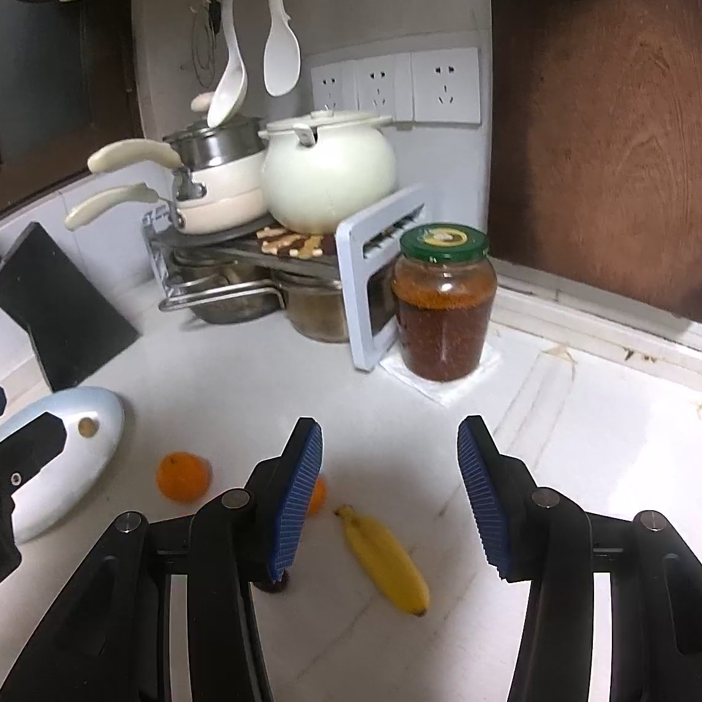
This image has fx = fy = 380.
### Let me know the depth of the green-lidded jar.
roughly 326 millimetres

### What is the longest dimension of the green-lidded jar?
roughly 158 millimetres

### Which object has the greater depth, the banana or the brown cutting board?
the brown cutting board

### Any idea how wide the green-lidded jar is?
roughly 90 millimetres

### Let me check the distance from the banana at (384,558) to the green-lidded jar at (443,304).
roughly 211 millimetres

